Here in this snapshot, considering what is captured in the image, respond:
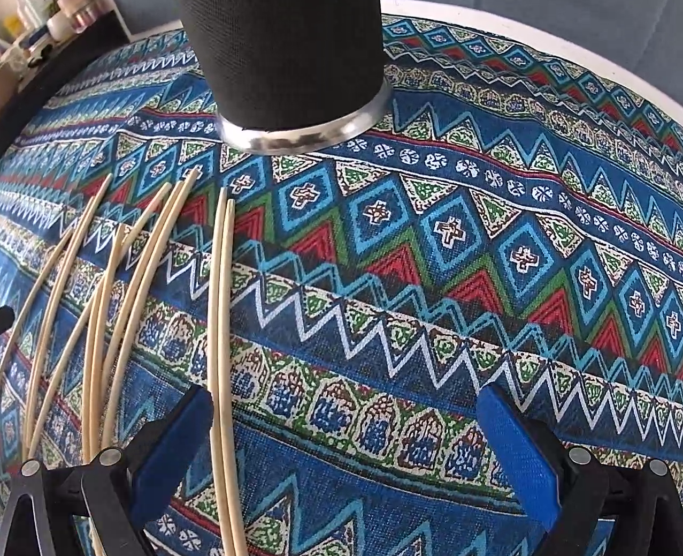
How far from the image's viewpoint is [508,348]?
4.68 inches

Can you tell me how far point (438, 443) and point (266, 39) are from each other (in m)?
0.183

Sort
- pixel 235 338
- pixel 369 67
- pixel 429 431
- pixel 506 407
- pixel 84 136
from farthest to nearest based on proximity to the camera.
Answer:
pixel 84 136, pixel 369 67, pixel 235 338, pixel 429 431, pixel 506 407

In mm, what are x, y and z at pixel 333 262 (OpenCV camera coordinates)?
(-3, -7, 144)

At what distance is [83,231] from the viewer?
0.171m

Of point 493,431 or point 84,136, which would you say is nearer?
point 493,431

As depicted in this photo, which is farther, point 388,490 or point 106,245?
point 106,245

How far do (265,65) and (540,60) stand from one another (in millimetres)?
244

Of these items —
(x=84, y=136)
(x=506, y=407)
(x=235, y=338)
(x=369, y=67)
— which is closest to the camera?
(x=506, y=407)

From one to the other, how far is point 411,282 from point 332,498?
9.2 centimetres

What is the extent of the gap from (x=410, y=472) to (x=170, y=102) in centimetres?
30.1

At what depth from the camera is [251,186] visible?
168 millimetres

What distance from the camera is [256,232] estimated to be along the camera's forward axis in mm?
154

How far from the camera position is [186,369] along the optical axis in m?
0.129

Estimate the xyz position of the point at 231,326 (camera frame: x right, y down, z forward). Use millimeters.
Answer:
(-47, 20, 135)

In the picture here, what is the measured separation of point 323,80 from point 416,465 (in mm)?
177

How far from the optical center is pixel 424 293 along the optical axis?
0.133 metres

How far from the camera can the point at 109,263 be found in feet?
0.479

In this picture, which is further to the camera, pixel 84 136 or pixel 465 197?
pixel 84 136

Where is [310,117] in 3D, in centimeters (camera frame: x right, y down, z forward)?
(-1.7, -8.7, 16.3)

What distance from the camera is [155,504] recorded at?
58 mm

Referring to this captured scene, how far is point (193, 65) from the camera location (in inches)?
9.93

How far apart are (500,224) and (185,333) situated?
15.6 centimetres
